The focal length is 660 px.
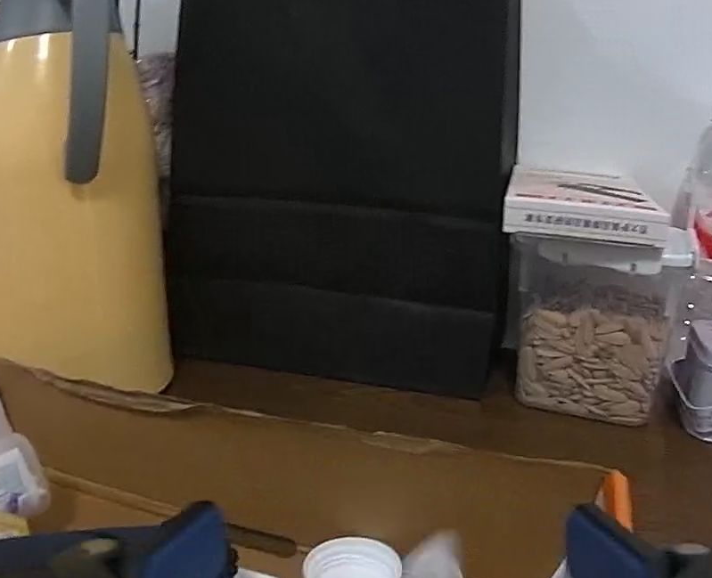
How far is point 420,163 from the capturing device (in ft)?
1.406

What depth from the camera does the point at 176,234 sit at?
1.659 feet

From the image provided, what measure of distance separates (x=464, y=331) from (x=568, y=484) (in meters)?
0.209

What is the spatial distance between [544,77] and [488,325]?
0.211 metres

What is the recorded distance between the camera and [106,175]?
0.378m

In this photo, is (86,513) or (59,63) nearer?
(86,513)

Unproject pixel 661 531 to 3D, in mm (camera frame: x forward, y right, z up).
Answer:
(301, 158, -124)

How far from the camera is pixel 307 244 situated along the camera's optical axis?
472mm

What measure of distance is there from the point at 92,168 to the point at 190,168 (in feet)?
0.457

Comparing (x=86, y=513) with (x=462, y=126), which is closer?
(x=86, y=513)

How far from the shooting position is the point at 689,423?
0.396 meters

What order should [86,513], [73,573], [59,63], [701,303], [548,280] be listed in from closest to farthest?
[73,573] → [86,513] → [59,63] → [548,280] → [701,303]

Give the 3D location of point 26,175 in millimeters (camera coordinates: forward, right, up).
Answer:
(359, -197, 72)

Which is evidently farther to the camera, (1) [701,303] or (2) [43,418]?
(1) [701,303]

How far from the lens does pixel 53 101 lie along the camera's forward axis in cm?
35.6

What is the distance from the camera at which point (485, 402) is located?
1.465 ft

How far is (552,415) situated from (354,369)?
0.146m

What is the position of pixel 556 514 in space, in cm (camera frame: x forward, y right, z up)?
(24.3, 7.9, -8.9)

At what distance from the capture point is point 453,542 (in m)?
0.262

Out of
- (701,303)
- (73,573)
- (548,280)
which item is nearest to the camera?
(73,573)

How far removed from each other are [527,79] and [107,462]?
410 mm

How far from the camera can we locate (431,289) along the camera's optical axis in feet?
1.461

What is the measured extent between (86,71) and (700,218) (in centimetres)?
41.5
